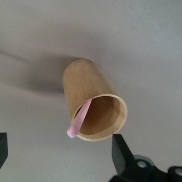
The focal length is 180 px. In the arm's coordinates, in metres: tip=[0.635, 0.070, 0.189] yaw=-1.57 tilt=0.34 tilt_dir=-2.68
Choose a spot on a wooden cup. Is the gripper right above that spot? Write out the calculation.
Wooden cup: at (85, 86)
Spot straight below the gripper: (50, 64)
Offset right in the picture ≈ 0.045 m
Offset up in the picture ≈ -0.002 m
Picture right, in the arm's axes = (cos(yaw), sin(yaw)) = (cos(-1.57), sin(-1.57)) = (0.001, -1.000)
Picture up, in the arm's axes = (-sin(yaw), cos(yaw)) = (1.000, 0.001)
Move = offset right × picture right + offset up × picture up = 0.045 × (0.001, -1.000) + (-0.002) × (1.000, 0.001) = (-0.002, -0.045) m
Goal = tip + move = (0.635, 0.070) + (-0.002, -0.045) = (0.633, 0.025) m
Distance to move = √((-0.002)² + (-0.045)²) = 0.045 m
Lined up (within 0.02 m)? 0.045 ≥ 0.02, so no
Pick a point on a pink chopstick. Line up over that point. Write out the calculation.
Pink chopstick: at (80, 121)
Spot straight below the gripper: (50, 64)
Offset right in the picture ≈ 0.030 m
Offset up in the picture ≈ -0.030 m
Picture right, in the arm's axes = (cos(yaw), sin(yaw)) = (cos(-1.57), sin(-1.57)) = (0.001, -1.000)
Picture up, in the arm's axes = (-sin(yaw), cos(yaw)) = (1.000, 0.001)
Move = offset right × picture right + offset up × picture up = 0.030 × (0.001, -1.000) + (-0.030) × (1.000, 0.001) = (-0.030, -0.030) m
Goal = tip + move = (0.635, 0.070) + (-0.030, -0.030) = (0.605, 0.040) m
Distance to move = √((-0.030)² + (-0.030)²) = 0.042 m
Already lined up (within 0.02 m)? 0.042 ≥ 0.02, so no
